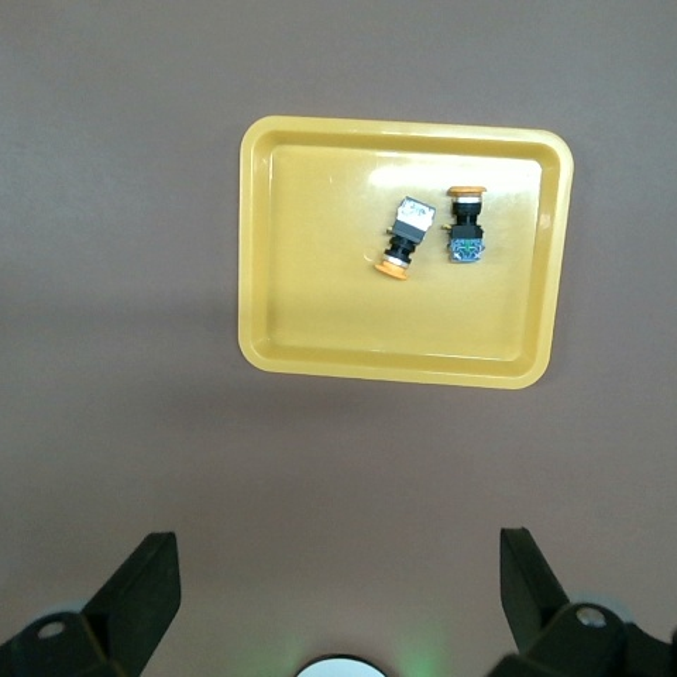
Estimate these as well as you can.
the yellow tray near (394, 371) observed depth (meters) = 0.588
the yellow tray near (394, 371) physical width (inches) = 13.1
